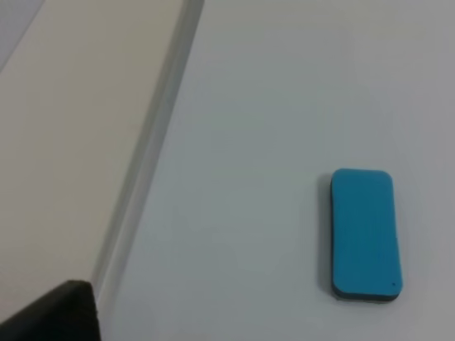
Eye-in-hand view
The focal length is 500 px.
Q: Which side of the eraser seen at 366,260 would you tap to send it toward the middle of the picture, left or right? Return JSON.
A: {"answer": "right"}
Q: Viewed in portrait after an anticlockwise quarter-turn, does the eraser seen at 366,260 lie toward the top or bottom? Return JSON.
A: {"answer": "top"}
